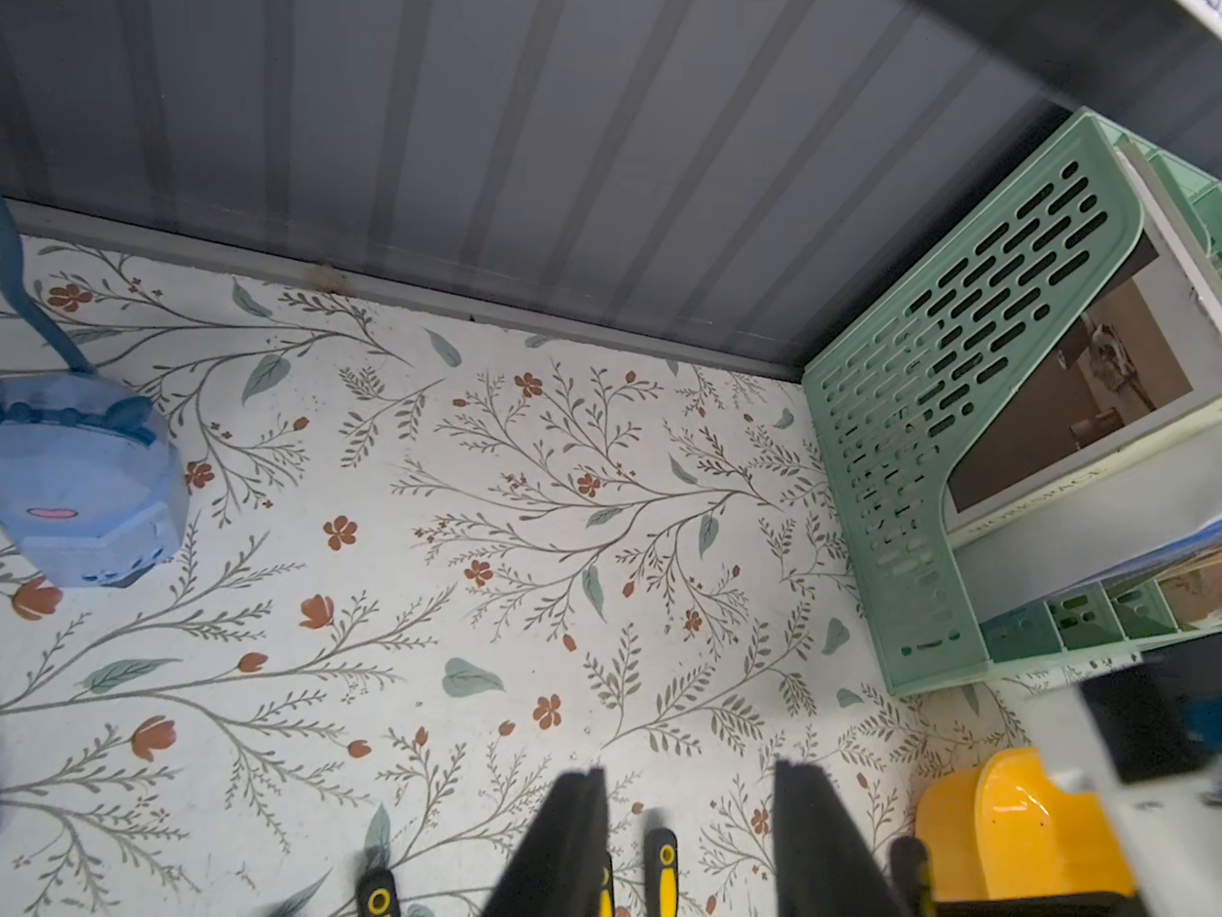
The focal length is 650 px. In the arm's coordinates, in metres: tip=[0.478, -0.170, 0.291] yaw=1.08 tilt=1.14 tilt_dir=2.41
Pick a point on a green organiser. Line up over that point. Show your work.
Green organiser: at (918, 374)
Where the gripper would land: (401, 876)
Offset right in the picture: about 0.265 m
Offset up in the picture: about 0.280 m
Picture right, in the arm's axes = (cos(yaw), sin(yaw)) = (cos(1.08), sin(1.08)) = (0.471, 0.882)
Picture up, in the arm's axes = (-sin(yaw), cos(yaw)) = (-0.882, 0.471)
Move = offset right * picture right + offset up * picture up = 0.265 * (0.471, 0.882) + 0.280 * (-0.882, 0.471) = (-0.122, 0.366) m
Target = tip + move = (0.478, -0.170) + (-0.122, 0.366) = (0.356, 0.196) m
Length of the move = sqrt((-0.122)^2 + 0.366^2) = 0.386 m
Lined up already (within 0.02 m)? 0.386 >= 0.02, so no
